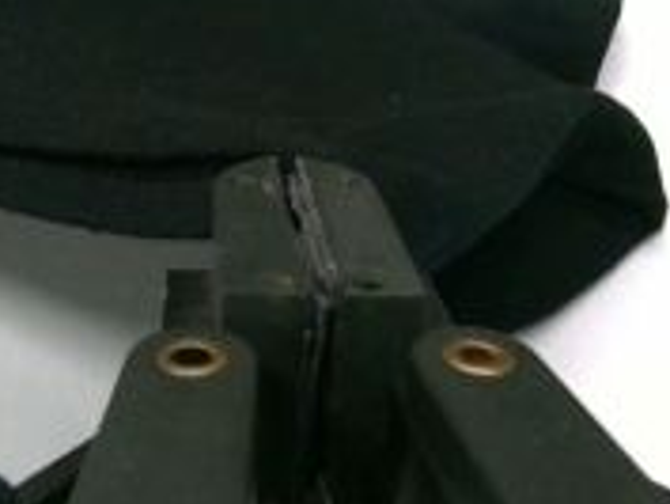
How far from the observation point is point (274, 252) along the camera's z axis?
88 millimetres

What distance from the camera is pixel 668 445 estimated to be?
202 millimetres

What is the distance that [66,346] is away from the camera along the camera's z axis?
0.197 metres

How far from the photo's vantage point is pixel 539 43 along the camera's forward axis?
0.849 ft

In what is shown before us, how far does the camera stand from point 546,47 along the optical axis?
0.851 feet

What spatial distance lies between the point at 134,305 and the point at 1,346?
3.4cm

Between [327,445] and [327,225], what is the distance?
24mm

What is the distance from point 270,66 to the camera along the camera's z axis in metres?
0.213

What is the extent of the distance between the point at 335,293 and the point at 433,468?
1.9 centimetres

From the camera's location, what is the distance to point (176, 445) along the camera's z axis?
6.2 cm

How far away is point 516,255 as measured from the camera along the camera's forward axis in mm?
206

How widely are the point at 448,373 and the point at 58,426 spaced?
0.136 metres

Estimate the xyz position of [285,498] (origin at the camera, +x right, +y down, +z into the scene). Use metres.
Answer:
(-0.005, 0.025, 0.085)

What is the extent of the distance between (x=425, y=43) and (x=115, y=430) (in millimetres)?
184

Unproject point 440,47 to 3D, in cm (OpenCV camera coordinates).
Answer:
(2.8, -5.6, 22.8)

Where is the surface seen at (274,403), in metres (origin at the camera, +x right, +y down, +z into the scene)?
(-0.006, 0.015, 0.083)

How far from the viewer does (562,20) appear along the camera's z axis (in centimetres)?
26.9
